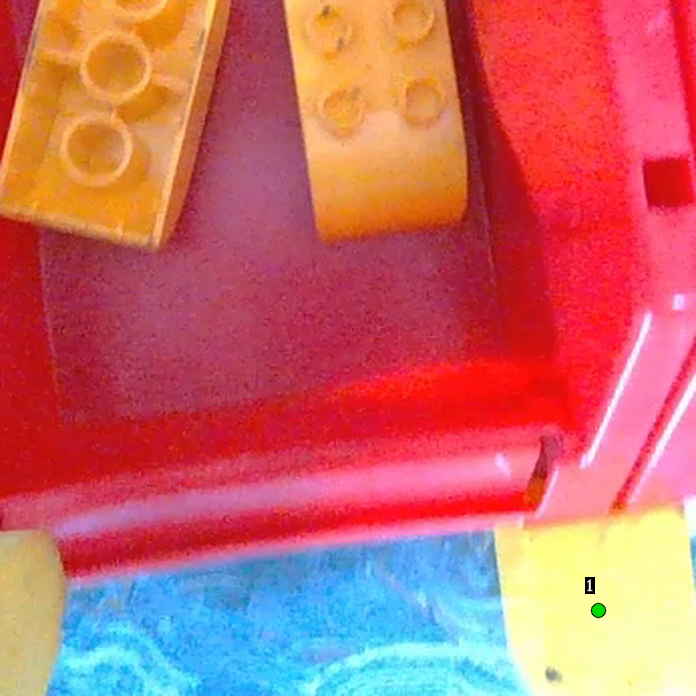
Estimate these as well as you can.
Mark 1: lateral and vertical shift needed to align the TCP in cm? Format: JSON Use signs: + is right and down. {"right_cm": 4.0, "down_cm": 4.7}
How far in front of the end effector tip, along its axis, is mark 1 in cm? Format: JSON {"answer_cm": 3.7}
